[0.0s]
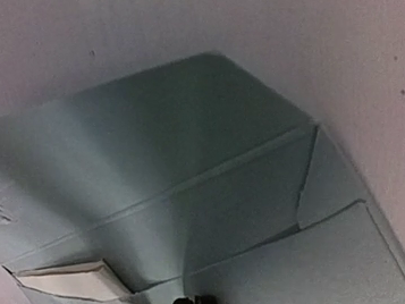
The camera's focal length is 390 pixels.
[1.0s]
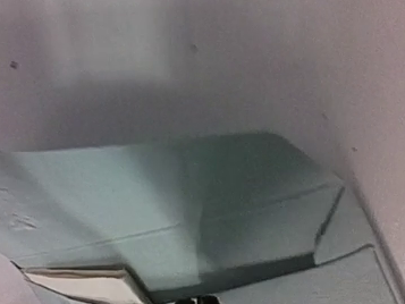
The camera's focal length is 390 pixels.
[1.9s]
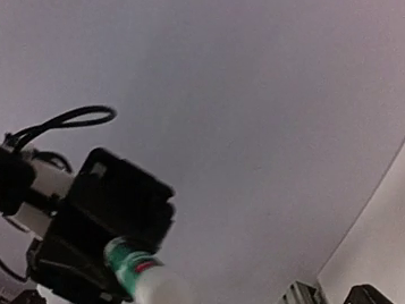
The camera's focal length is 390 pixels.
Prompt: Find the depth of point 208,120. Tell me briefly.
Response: The camera sees point 208,120 at a depth of 635 millimetres.

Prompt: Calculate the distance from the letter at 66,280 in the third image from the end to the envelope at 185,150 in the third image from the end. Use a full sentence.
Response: Going straight from the letter at 66,280 in the third image from the end to the envelope at 185,150 in the third image from the end covers 93 millimetres.

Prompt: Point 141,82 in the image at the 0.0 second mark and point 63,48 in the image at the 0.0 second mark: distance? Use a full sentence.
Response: Taking depth into account, point 141,82 in the image at the 0.0 second mark and point 63,48 in the image at the 0.0 second mark are 23 millimetres apart.

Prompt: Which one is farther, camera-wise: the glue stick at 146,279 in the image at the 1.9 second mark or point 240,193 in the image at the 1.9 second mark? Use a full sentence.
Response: Comparing point 240,193 in the image at the 1.9 second mark and the glue stick at 146,279 in the image at the 1.9 second mark, the more distant object is point 240,193 in the image at the 1.9 second mark.

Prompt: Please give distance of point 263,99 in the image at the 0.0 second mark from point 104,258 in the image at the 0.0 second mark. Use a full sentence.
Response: The segment joining point 263,99 in the image at the 0.0 second mark and point 104,258 in the image at the 0.0 second mark has a length of 83 millimetres.

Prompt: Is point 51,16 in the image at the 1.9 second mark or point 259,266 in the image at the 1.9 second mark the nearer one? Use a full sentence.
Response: Comparing how far point 51,16 in the image at the 1.9 second mark and point 259,266 in the image at the 1.9 second mark are from the camera, the nearer is point 51,16 in the image at the 1.9 second mark.

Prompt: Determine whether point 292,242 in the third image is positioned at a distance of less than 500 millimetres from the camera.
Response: no

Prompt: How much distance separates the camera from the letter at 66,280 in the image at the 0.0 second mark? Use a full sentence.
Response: Along the camera's viewing axis, the letter at 66,280 in the image at the 0.0 second mark is 137 millimetres out.

